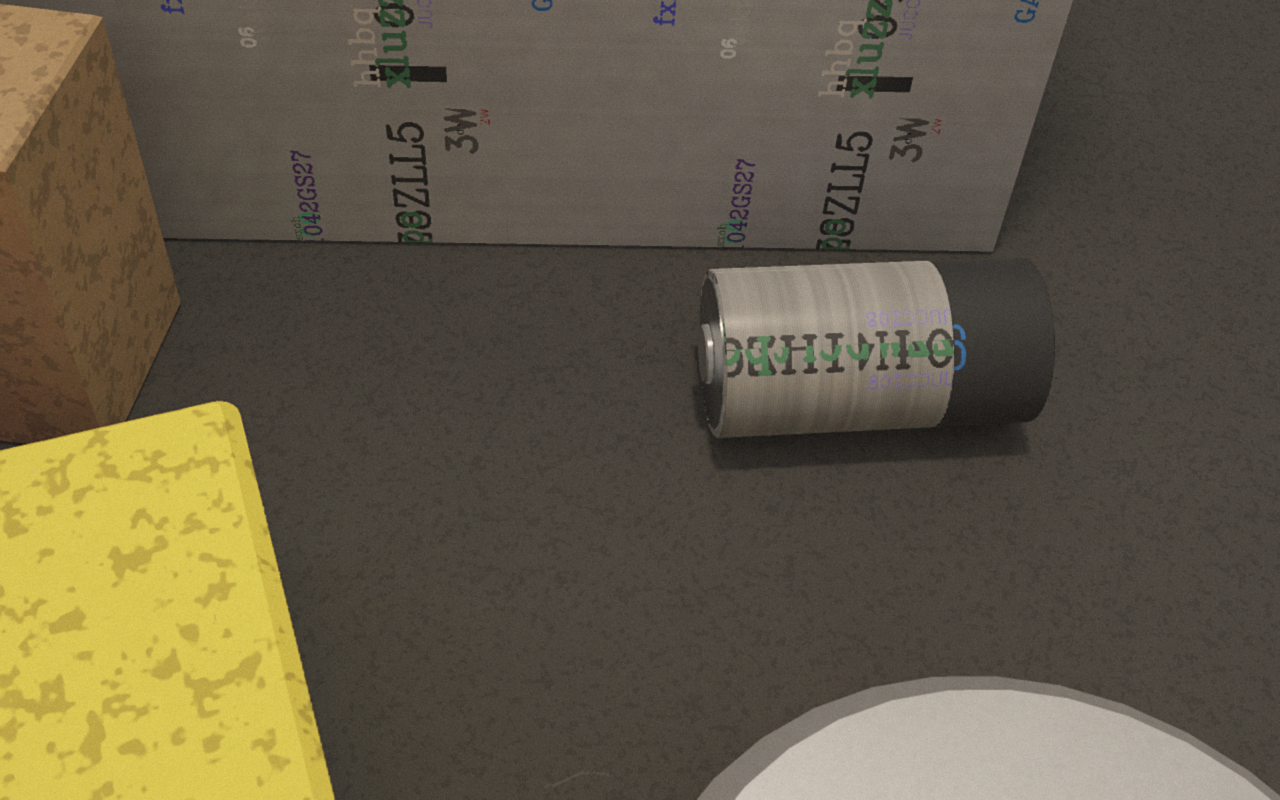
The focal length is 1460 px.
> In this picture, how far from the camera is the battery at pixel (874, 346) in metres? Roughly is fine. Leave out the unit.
0.21
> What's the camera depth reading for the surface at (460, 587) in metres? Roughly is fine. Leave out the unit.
0.21
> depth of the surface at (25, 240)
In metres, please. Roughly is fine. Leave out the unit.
0.19
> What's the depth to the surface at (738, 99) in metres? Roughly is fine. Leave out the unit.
0.23
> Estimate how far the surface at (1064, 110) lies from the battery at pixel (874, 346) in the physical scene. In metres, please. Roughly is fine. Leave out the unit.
0.10
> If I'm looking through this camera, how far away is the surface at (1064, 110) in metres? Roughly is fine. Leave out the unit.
0.29
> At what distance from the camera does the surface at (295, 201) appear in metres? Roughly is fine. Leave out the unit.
0.25
